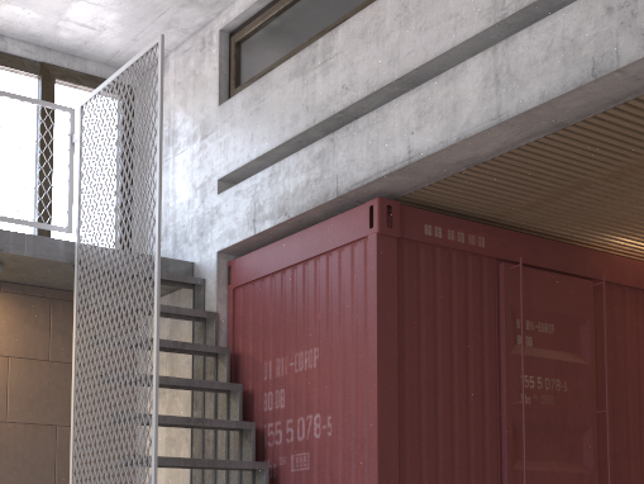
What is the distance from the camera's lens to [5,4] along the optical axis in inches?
354

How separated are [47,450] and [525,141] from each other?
180 inches

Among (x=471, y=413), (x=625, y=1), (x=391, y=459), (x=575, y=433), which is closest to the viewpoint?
(x=625, y=1)

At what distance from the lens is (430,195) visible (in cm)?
721

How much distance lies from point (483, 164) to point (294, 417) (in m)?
2.18

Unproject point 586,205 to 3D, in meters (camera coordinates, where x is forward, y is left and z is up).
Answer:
(7.34, -1.74, 0.24)

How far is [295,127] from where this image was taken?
7816mm

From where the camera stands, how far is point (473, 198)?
723 cm

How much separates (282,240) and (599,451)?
2.71m

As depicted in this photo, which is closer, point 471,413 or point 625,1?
point 625,1

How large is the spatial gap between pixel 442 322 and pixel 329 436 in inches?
40.9

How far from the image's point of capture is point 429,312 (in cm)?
712

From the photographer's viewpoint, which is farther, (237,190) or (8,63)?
(8,63)

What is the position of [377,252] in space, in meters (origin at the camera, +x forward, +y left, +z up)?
(6.96, -0.35, -0.07)

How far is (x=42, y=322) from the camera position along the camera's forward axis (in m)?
8.87

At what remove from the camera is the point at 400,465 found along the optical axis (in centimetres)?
672

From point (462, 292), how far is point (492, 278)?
306 millimetres

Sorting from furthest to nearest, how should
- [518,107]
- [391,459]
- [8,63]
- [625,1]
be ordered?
[8,63], [391,459], [518,107], [625,1]

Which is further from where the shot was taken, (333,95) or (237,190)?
(237,190)

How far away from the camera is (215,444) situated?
810 centimetres

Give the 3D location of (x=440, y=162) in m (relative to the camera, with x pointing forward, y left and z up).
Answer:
(6.61, -0.70, 0.45)

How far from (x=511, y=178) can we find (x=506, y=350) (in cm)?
122

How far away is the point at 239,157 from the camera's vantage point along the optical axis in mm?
8435
